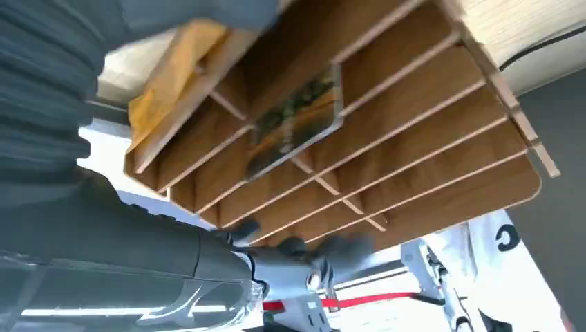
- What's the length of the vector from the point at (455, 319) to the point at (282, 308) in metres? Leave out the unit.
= 1.04
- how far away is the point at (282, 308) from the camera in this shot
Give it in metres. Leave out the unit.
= 1.37
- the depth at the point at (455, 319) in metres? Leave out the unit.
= 1.69
